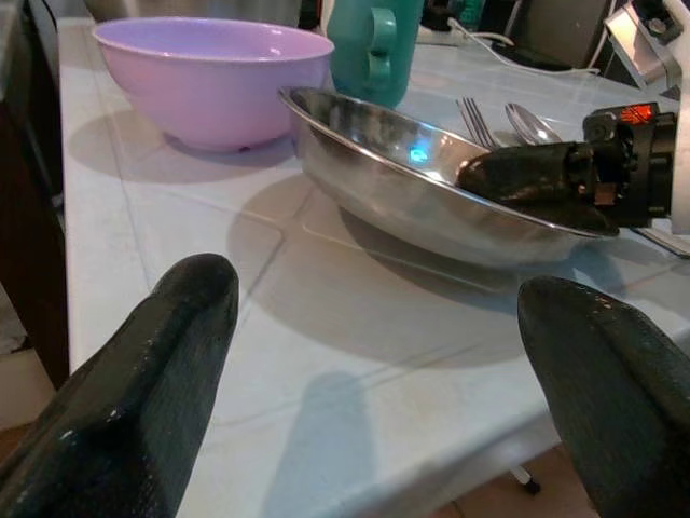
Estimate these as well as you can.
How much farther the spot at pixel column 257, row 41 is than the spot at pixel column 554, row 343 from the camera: 24.9 centimetres.
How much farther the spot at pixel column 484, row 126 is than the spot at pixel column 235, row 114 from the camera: 9.4 centimetres.
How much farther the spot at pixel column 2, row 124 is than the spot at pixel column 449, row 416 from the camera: 23.3 centimetres.
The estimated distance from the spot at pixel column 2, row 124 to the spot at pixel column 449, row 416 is 43.6 centimetres.
